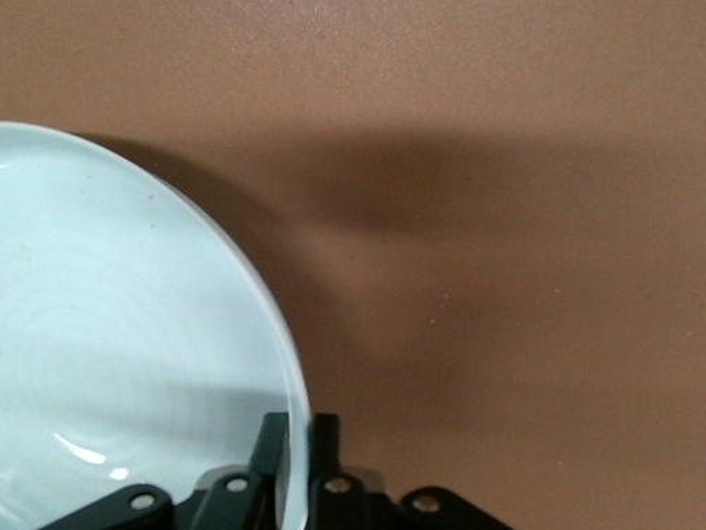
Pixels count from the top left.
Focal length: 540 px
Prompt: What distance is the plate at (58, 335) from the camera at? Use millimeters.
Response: ~186 millimeters

